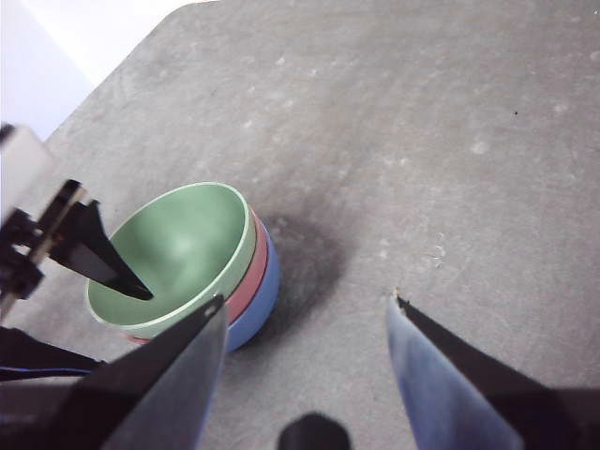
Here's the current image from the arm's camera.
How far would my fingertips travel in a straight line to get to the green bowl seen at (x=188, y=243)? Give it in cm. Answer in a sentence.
The green bowl seen at (x=188, y=243) sits 31.7 cm from the gripper's fingertips.

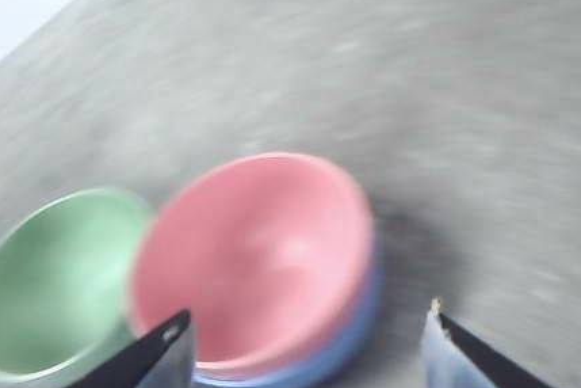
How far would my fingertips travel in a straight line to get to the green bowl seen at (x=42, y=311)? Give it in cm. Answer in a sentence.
The green bowl seen at (x=42, y=311) sits 38.2 cm from the gripper's fingertips.

